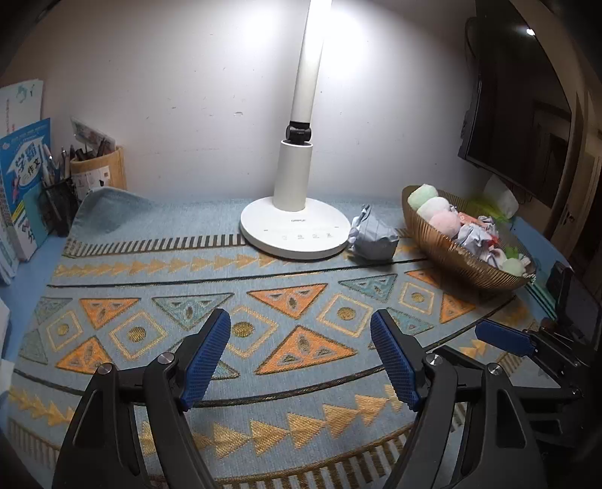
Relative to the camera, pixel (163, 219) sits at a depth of 31.1 centimeters.
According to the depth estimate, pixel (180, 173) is 32.9 centimeters from the camera.
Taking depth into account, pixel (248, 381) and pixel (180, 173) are 32.6 centimeters apart.
